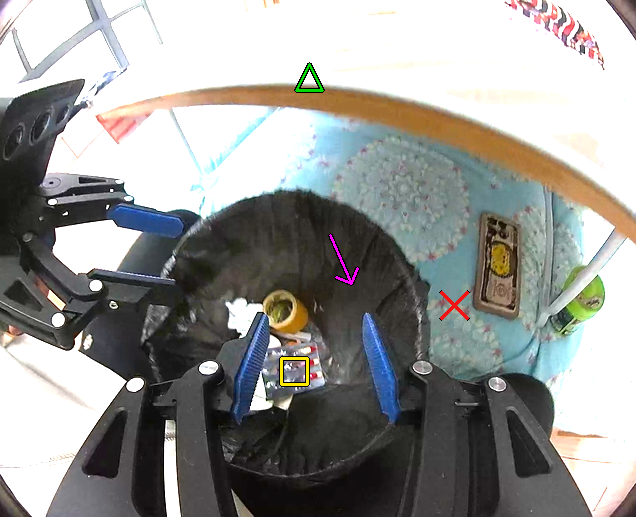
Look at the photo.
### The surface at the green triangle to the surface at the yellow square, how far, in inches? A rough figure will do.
Approximately 11 inches.

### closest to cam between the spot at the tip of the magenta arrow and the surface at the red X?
The spot at the tip of the magenta arrow.

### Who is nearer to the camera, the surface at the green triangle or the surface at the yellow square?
The surface at the green triangle.

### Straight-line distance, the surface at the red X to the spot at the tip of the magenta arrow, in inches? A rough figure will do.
Approximately 6 inches.

